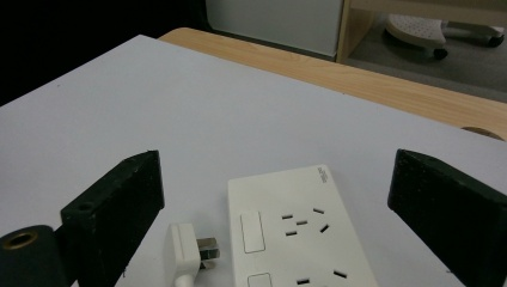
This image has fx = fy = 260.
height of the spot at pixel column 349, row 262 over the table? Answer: 2.5 centimeters
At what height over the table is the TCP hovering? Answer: 11.2 centimeters
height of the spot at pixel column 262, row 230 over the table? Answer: 2.4 centimeters
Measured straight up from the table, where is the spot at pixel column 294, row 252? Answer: 2.5 centimeters
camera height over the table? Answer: 19.9 centimeters
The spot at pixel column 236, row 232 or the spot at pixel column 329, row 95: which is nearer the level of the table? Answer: the spot at pixel column 329, row 95
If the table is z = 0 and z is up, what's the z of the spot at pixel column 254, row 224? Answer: 2.4 centimeters
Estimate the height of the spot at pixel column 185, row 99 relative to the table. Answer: 0.0 centimeters
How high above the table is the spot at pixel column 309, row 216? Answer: 2.4 centimeters
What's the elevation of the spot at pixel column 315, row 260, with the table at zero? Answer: 2.5 centimeters
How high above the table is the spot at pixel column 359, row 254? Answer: 2.4 centimeters
